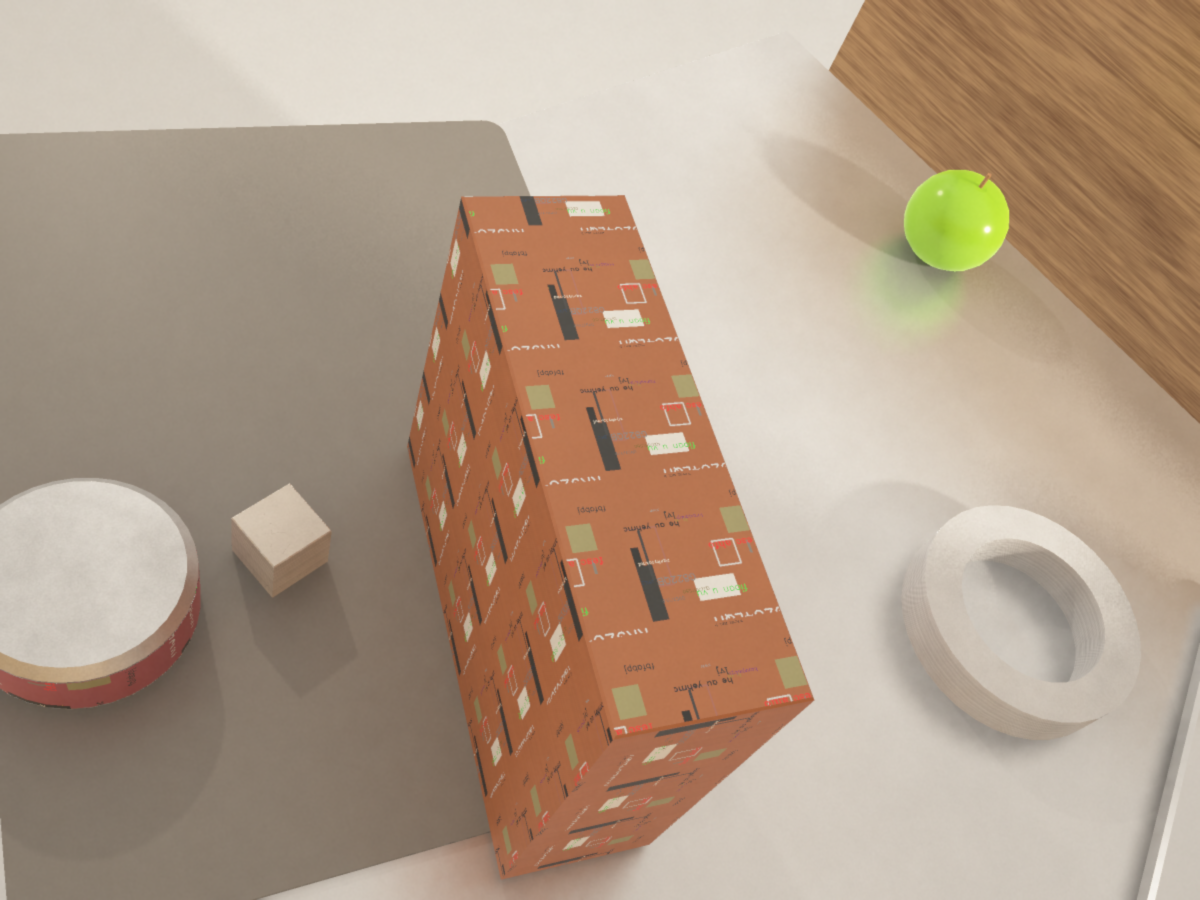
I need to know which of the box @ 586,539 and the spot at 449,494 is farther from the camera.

The spot at 449,494

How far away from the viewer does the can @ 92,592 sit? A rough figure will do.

Around 41 centimeters

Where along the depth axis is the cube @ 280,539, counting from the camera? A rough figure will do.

Around 45 centimeters

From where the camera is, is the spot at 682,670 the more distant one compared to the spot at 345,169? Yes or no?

No

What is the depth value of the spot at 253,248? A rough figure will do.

Around 56 centimeters

